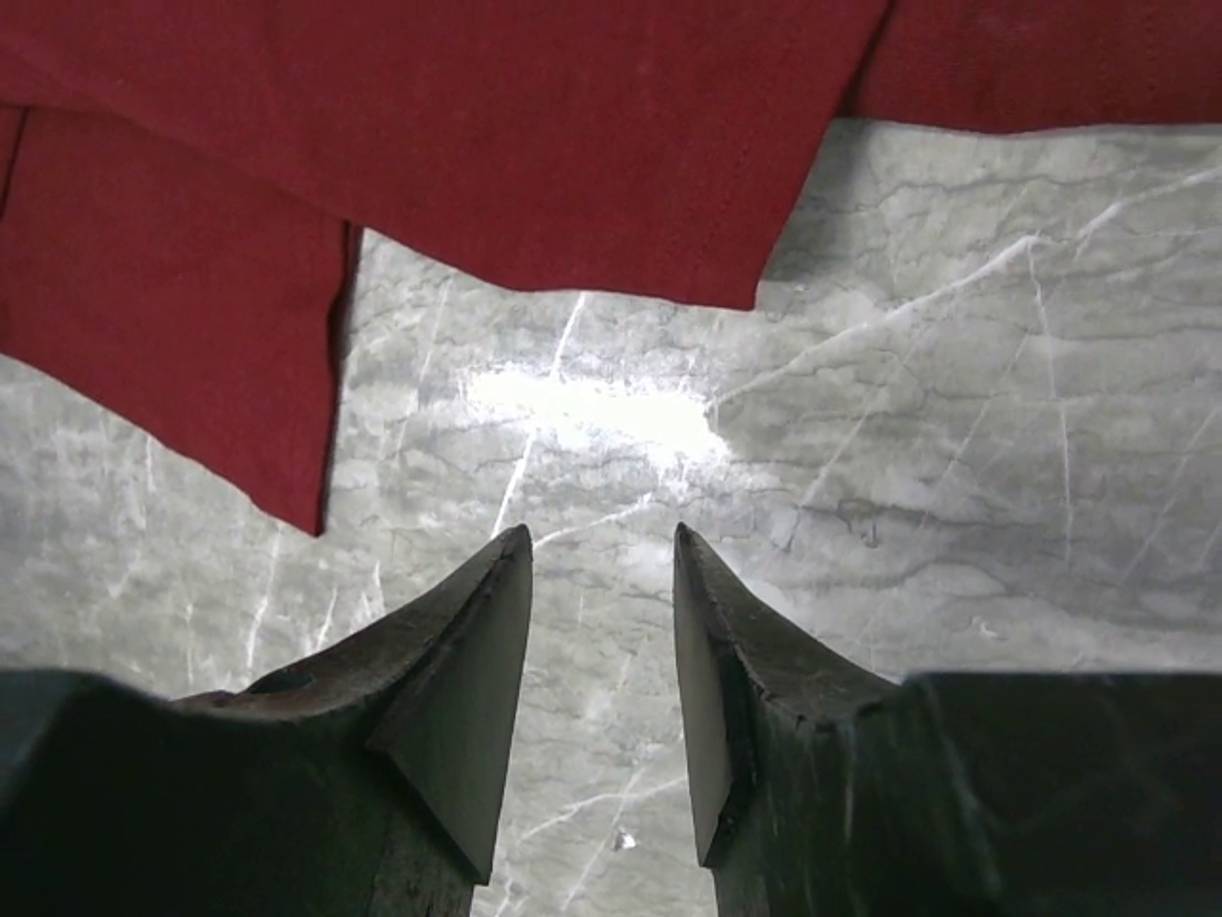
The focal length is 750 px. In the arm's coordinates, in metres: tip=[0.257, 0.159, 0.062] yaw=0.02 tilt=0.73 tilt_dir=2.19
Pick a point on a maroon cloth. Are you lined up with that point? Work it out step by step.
Maroon cloth: pixel (197, 151)
Where the gripper would land if it went straight down: (697, 474)
Gap right in the image ≈ -0.167 m
Gap up in the image ≈ 0.084 m
Image right, in the arm's axes = (cos(yaw), sin(yaw)) = (cos(0.02), sin(0.02)) = (1.000, 0.020)
Image up, in the arm's axes = (-sin(yaw), cos(yaw)) = (-0.020, 1.000)
Move = gap right × image right + gap up × image up = -0.167 × (1.000, 0.020) + 0.084 × (-0.020, 1.000) = (-0.169, 0.081) m
New position = tip + move = (0.257, 0.159) + (-0.169, 0.081) = (0.088, 0.240) m
Length of the move = √((-0.169)² + 0.081²) = 0.187 m
Lined up (within 0.02 m)? 0.187 ≥ 0.02, so no
